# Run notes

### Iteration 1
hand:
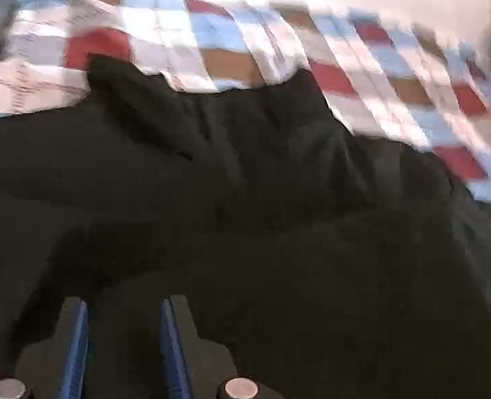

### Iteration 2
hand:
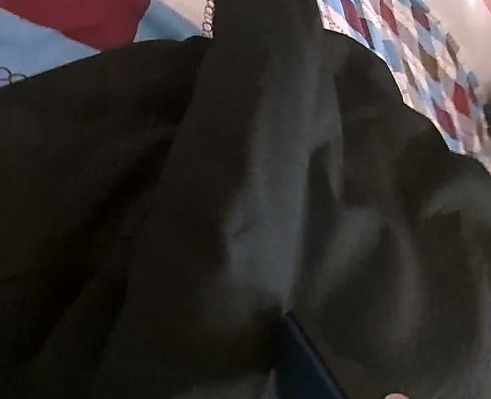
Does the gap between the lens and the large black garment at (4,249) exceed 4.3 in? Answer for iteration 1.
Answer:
Yes.
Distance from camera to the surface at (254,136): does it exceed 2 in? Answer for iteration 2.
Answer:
Yes.
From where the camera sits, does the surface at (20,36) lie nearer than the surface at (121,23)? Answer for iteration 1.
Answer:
Yes.
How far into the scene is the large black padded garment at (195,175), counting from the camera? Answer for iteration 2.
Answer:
That's 4.1 in.
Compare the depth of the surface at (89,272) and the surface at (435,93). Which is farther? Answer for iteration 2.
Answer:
The surface at (435,93) sits farther back.
